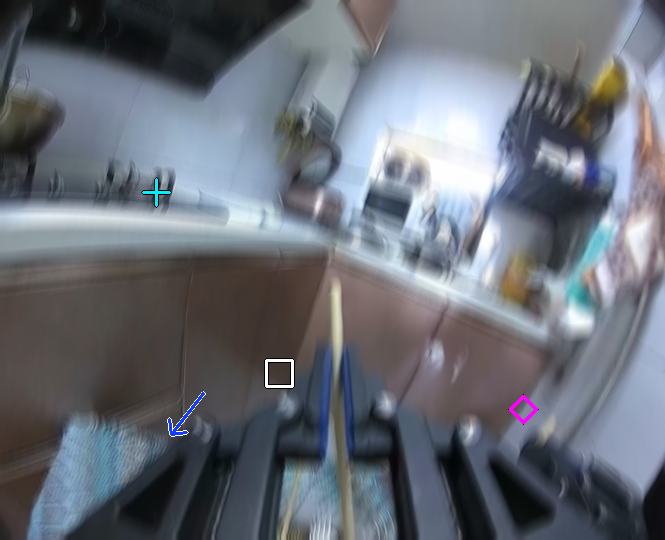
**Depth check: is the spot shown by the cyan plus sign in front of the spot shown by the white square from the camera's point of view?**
Yes.

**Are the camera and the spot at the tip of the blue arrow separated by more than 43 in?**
No.

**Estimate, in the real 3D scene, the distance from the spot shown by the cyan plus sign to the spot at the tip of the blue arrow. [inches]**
Approximately 23.2 in.

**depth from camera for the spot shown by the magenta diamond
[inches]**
Approximately 28.5 in.

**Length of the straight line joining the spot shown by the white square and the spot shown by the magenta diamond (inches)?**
Approximately 37.4 in.

